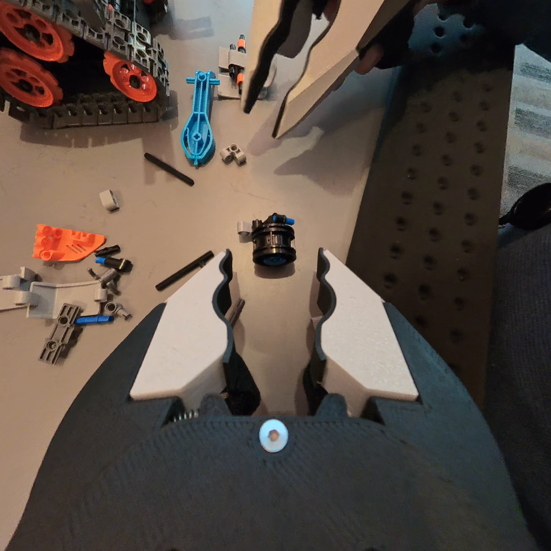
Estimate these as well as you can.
**Question:** Is the camera more than 30 in away from point column 534, row 144? (yes/no)
**Answer:** Yes.

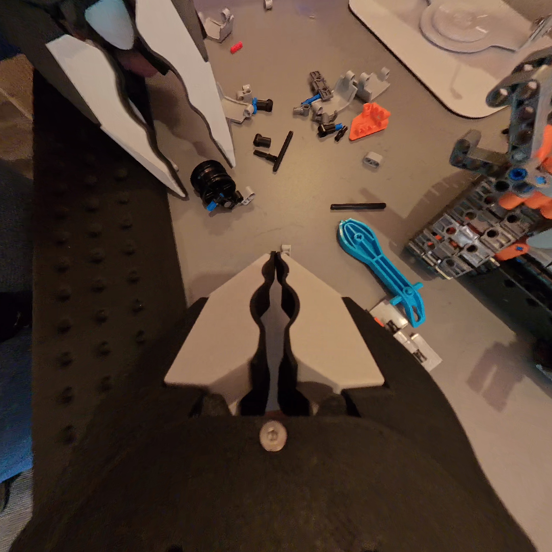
**Question:** Is the camera more than 2 in away from point column 517, row 459? (yes/no)
**Answer:** Yes.

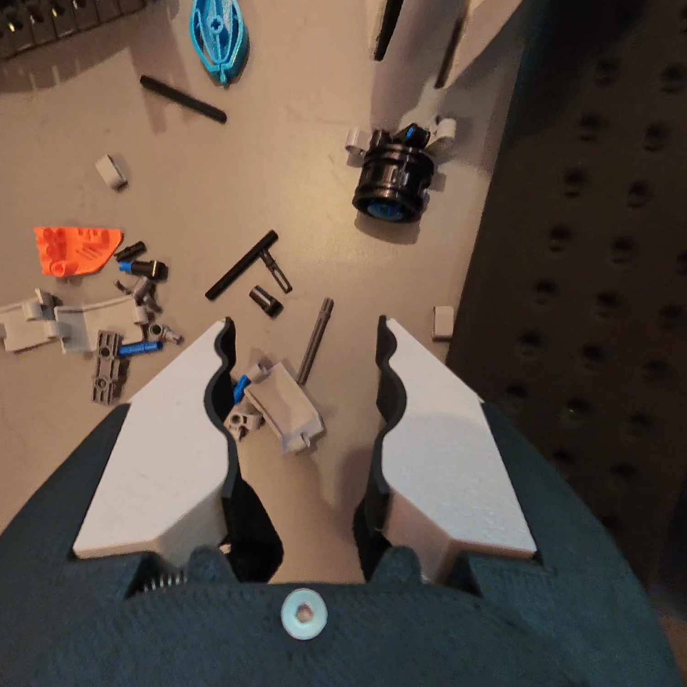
**Question:** Is the camera more than 3 in away from point column 638, row 423? (yes/no)
**Answer:** Yes.

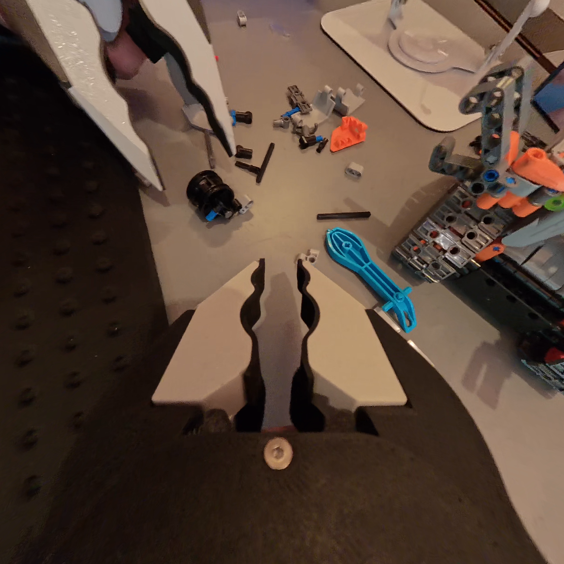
**Question:** Is the camera more than 4 in away from point column 171, row 50? (yes/no)
**Answer:** Yes.

